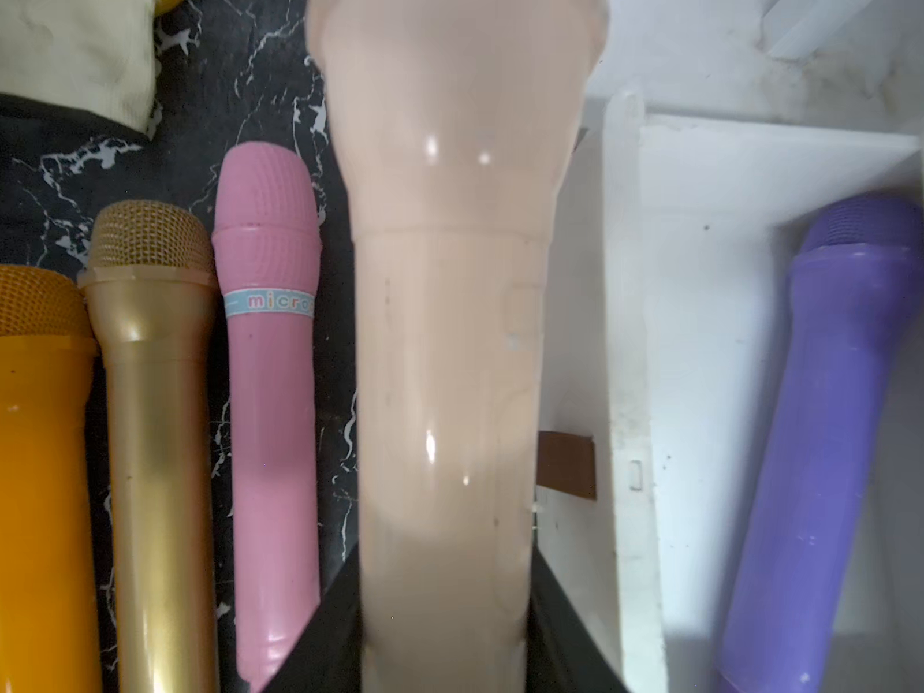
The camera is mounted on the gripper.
**Question:** Under 8.9 inches from my fingertips to the purple microphone at [826, 433]?
a: No b: Yes
**Answer:** b

**Question:** Check whether the pink microphone at [269, 390] sits less than 8.9 inches away from the jaw tips.
a: No b: Yes
**Answer:** b

**Question:** Is it an upward or downward move in the gripper's image to point at the peach microphone at [450, 336]?
a: up b: down
**Answer:** a

